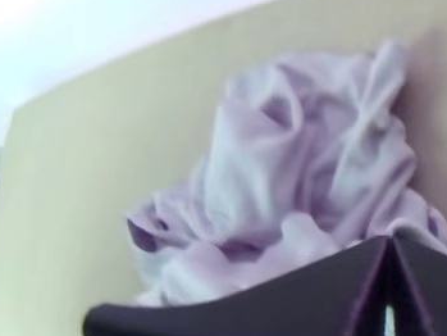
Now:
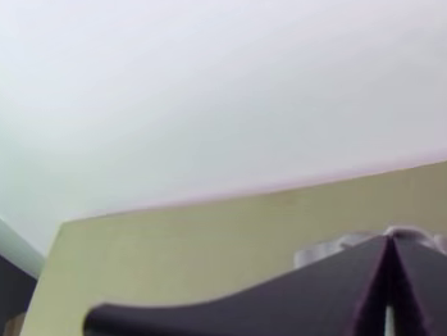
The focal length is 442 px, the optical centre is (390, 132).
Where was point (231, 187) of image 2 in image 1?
[168, 26]
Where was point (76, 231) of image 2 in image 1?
[28, 114]
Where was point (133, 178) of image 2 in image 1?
[70, 39]
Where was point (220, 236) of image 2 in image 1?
[157, 82]
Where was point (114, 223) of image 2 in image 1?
[60, 95]
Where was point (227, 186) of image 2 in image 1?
[164, 26]
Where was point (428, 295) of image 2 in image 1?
on the gripper
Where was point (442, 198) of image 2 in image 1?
[402, 3]
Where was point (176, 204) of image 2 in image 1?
[116, 58]
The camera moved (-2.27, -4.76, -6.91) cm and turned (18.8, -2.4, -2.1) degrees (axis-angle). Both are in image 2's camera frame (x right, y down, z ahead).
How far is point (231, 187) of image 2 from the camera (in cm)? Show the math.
Same point in image 1: (168, 26)
Lens distortion: too large to triangulate
Estimated depth ~ 52.4 cm
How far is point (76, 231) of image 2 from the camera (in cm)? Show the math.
Same point in image 1: (28, 114)
Lens distortion: too large to triangulate
Estimated depth ~ 64.9 cm
